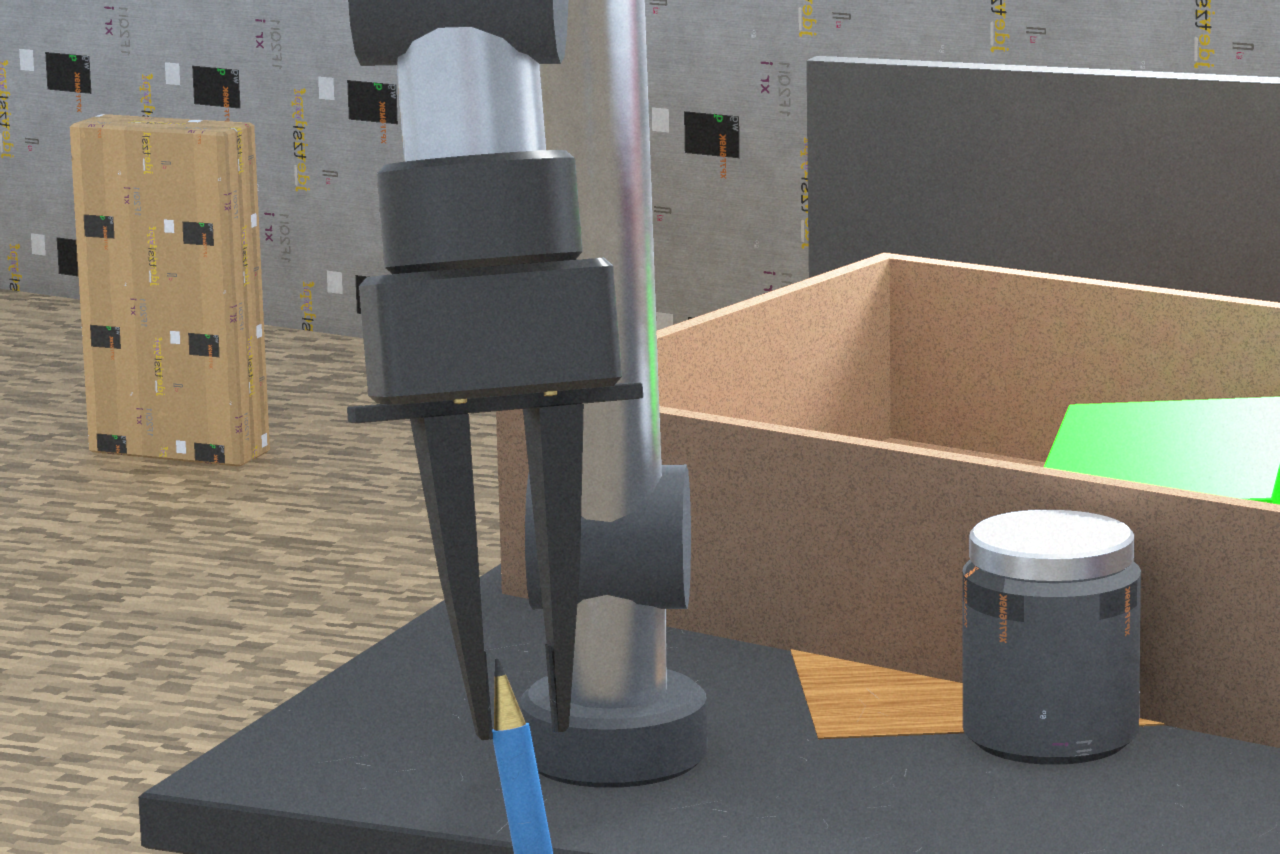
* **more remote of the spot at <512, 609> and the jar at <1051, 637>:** the spot at <512, 609>
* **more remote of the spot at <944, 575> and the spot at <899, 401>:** the spot at <899, 401>
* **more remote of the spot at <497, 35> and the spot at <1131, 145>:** the spot at <1131, 145>
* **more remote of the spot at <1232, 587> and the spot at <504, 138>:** the spot at <1232, 587>
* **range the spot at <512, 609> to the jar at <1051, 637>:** 0.39 meters
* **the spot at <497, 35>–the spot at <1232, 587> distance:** 0.62 meters
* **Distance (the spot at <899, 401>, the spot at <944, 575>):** 0.48 meters
